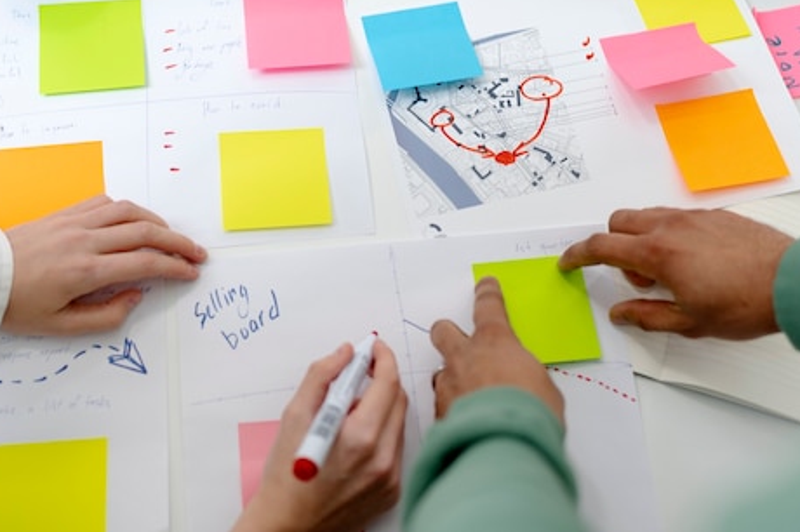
Please tell me the depth of the spot at pixel (133, 33) as seen from the camera. Round it.
Answer:
Approximately 77 cm.
What's the 3D distance the green sticky note @ (546, 308) to the yellow sticky note @ (722, 141)? Round it.
Answer:
Approximately 16 cm.
what is distance between the spot at pixel (89, 372) and the spot at pixel (192, 152)
Round it.
Answer:
Approximately 15 cm.
how far away is the spot at pixel (133, 33) from the spot at pixel (588, 21)
Round it.
Answer:
Approximately 30 cm.
Depth estimate for the yellow sticky note @ (722, 141), please. Round it.
Answer:
Approximately 75 cm.
